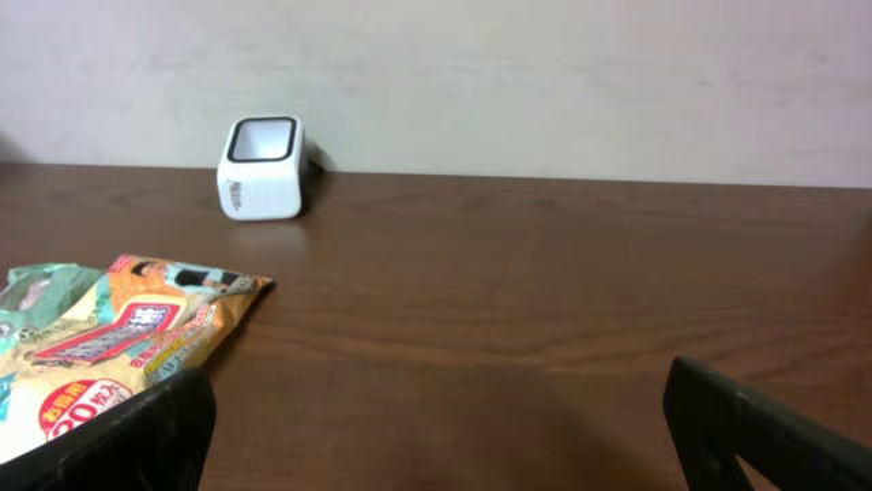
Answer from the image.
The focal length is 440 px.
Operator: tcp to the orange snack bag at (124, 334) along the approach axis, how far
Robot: The orange snack bag at (124, 334) is 176 mm ahead.
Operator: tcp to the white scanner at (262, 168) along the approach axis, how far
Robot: The white scanner at (262, 168) is 385 mm ahead.
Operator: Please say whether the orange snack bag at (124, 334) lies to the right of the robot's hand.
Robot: No.
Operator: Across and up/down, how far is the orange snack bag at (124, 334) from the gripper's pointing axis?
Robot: The alignment correction needed for the orange snack bag at (124, 334) in the gripper's frame is 214 mm to the left and 112 mm down.
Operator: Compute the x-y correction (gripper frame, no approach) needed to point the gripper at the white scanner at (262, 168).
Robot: The alignment correction needed for the white scanner at (262, 168) in gripper coordinates is 183 mm to the left and 50 mm down.
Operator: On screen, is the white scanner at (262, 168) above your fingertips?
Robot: Yes.
